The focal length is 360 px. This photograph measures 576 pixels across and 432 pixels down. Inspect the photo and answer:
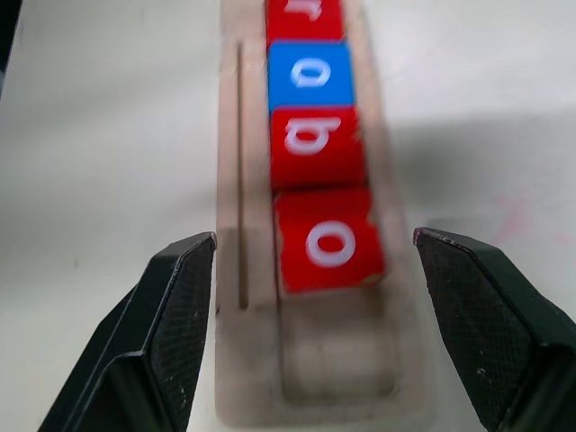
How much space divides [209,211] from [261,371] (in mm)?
56

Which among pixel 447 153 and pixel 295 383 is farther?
pixel 447 153

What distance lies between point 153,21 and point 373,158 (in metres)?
0.118

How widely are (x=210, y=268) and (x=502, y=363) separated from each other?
70mm

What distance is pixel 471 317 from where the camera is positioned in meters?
0.073

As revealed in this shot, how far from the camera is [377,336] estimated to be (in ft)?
0.355

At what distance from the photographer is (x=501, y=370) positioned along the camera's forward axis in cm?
6.4

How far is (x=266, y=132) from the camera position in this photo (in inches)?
5.18

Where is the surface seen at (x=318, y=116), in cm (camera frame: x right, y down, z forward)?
(1.2, -3.4, 12.3)

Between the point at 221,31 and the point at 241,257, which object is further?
the point at 221,31

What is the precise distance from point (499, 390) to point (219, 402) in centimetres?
7.4

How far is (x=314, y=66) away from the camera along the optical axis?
5.24 inches

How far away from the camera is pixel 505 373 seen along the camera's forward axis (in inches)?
2.50

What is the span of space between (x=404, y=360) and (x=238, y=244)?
0.205 ft

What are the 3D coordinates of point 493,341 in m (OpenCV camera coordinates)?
(0.039, 0.024, 0.066)

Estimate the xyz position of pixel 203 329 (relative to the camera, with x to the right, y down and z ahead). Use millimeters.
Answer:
(-20, 28, 87)

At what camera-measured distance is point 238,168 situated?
5.11 inches

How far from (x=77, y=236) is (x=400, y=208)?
0.115 m

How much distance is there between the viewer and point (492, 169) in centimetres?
13.1

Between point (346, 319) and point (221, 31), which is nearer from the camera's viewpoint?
point (346, 319)

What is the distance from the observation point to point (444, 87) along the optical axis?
0.143 meters
